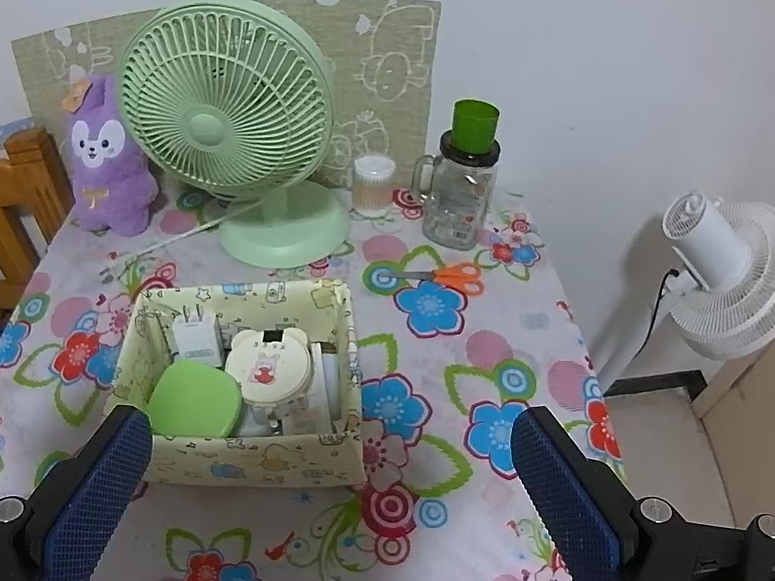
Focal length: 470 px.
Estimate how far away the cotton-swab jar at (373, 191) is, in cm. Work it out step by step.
Real span ≈ 8.0 cm
Opposite edges: (373, 153), (373, 212)
Apparent span = 212 - 153 = 59 px
Distance = focal length * real span / apparent span = 470 * 8.0 / 59 = 63.7 cm
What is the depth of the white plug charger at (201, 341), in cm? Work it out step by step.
Real span ≈ 4.3 cm
Opposite edges: (174, 343), (221, 340)
Apparent span = sqrt((221 - 174)^2 + (343 - 340)^2) = 47 px
Distance = focal length * real span / apparent span = 470 * 4.3 / 47 = 43.0 cm
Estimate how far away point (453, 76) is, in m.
0.566
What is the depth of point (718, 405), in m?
1.018
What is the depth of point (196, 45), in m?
0.338
